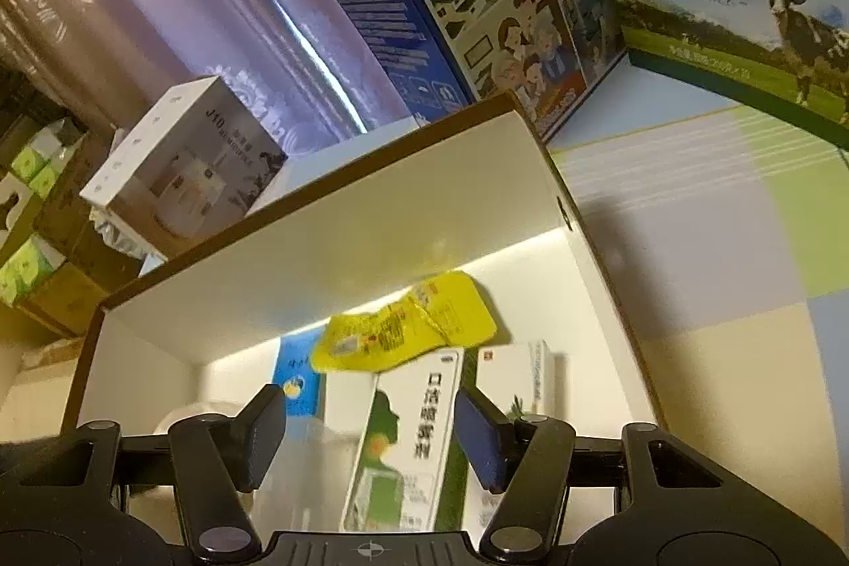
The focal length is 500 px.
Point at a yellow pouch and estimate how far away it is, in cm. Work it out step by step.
Location: (404, 329)
Edge pixels: (312, 351), (487, 301)
Size in pixels = √((487 - 312)² + (351 - 301)²) = 182 px
Physical size ≈ 11.6 cm
Depth = focal length · physical size / size in pixels = 500 · 11.6 / 182 = 31.9 cm
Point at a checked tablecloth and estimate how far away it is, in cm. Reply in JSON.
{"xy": [770, 250], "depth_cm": 23.2}
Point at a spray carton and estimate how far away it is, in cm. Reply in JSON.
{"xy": [418, 442], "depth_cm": 25.9}
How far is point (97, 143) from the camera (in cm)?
118.5
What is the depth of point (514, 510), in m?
0.065
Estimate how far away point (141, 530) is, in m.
0.055
